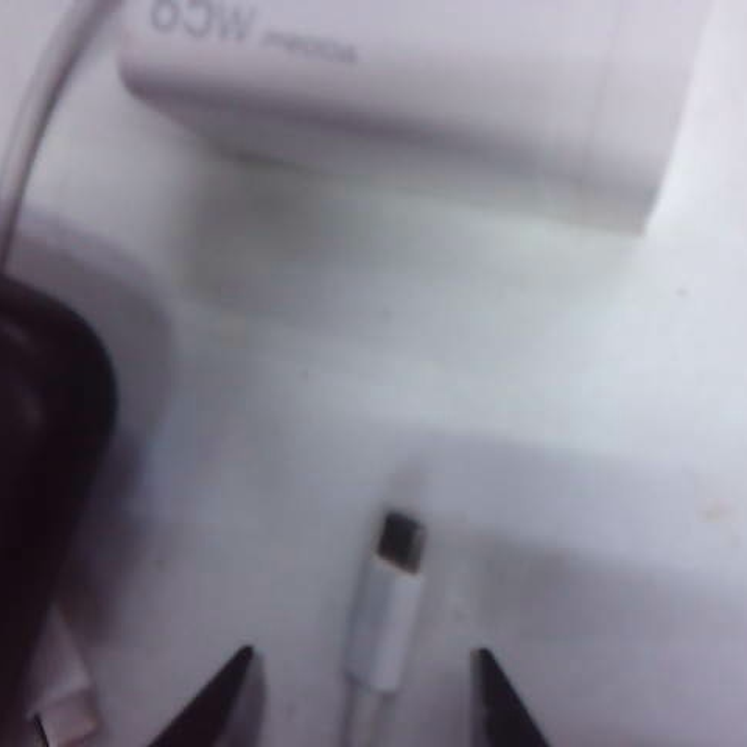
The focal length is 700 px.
For the TCP to reach the plug at pixel (422, 94), what translation is needed in the TCP frame?
A: right: 0.3in, then down: 2.7in, then forward: 0.8in
B: right: 0.3in, then up: 2.7in, then forward: 0.8in
Answer:
B: right: 0.3in, then up: 2.7in, then forward: 0.8in
